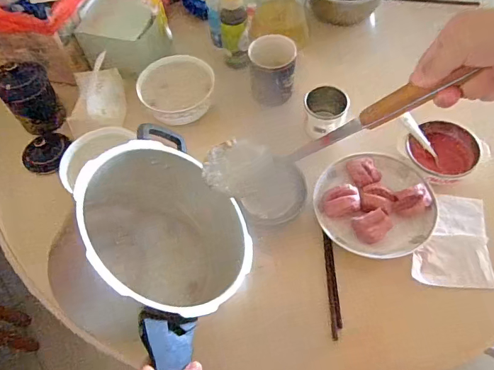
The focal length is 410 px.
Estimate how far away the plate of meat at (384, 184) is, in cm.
68.5
